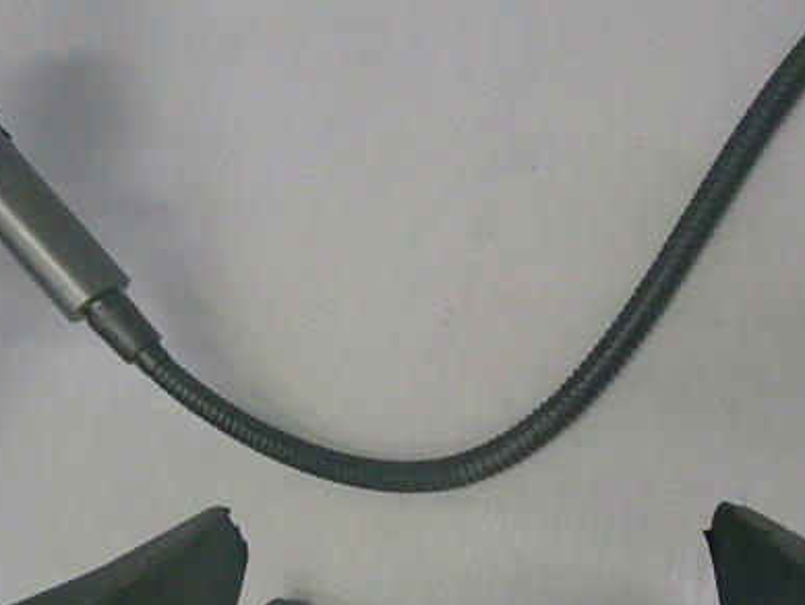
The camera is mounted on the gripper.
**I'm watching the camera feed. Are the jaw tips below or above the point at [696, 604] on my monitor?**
The jaw tips appear above the point at [696, 604] in the 2D image.

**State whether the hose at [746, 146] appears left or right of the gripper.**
Going by the photo, right.

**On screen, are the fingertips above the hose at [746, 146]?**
No.

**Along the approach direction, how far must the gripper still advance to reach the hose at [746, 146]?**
0.197 meters.

